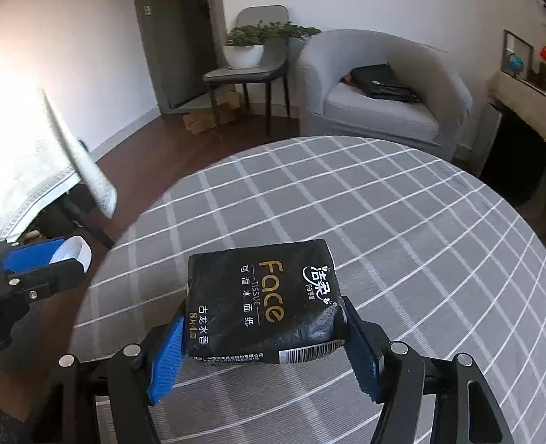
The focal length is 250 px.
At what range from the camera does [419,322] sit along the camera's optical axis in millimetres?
129

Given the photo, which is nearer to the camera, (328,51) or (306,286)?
(306,286)

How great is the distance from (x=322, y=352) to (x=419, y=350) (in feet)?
0.25

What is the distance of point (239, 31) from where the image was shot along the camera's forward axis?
95.9 centimetres

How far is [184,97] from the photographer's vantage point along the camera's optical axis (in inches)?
84.30

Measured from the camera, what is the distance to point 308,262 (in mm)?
112

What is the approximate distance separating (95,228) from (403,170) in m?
0.83

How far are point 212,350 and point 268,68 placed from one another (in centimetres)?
131.9

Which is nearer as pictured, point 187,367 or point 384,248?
point 187,367

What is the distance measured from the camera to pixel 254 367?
0.12 metres

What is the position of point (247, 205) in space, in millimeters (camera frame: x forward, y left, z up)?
(214, 22, 15)

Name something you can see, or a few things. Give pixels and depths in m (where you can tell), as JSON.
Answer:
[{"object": "table", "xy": [424, 246], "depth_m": 0.171}, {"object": "white cloth", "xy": [7, 163]}, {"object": "black tissue pack", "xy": [265, 298], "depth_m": 0.102}]

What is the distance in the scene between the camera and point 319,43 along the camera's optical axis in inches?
33.95

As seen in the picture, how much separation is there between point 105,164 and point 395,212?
1.93 m

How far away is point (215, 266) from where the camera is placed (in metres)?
0.11

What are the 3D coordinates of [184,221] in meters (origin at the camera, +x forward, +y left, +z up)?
(0.205, 0.077, 0.001)

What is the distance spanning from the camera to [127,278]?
0.542 feet

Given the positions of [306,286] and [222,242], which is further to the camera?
[222,242]
